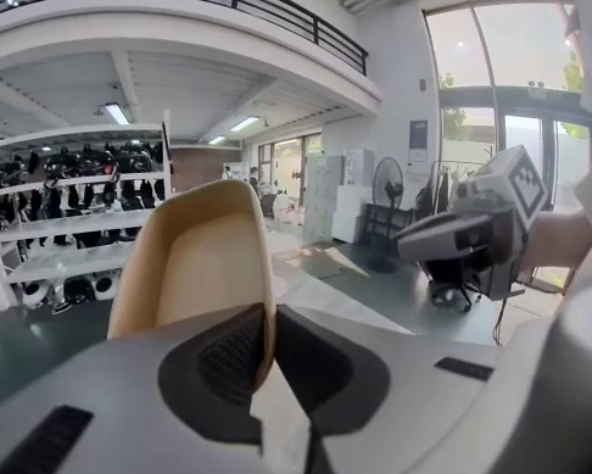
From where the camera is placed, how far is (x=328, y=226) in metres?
3.809

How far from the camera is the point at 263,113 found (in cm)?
379.3

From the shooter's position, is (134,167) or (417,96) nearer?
(134,167)

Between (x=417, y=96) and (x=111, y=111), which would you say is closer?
(x=111, y=111)

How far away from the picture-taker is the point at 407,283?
220.8cm

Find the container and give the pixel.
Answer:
(196, 272)

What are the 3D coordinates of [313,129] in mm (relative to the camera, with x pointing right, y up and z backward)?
(518, 2739, -4289)

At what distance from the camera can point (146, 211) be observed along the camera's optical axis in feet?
5.390

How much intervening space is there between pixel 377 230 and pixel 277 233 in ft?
6.920

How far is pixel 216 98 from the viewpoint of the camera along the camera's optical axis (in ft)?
8.880

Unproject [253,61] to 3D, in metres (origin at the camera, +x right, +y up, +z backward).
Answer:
(-0.389, 1.865, -1.416)

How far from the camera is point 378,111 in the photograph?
284.8cm

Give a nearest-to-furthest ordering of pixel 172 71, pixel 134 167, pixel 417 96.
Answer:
1. pixel 134 167
2. pixel 172 71
3. pixel 417 96

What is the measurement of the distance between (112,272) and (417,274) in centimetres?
373.2

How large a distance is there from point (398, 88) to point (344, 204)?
2320 mm

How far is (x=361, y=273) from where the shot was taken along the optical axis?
2419mm

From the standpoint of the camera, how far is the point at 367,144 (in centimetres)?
322.0

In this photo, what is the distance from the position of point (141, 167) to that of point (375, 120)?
3.703 meters
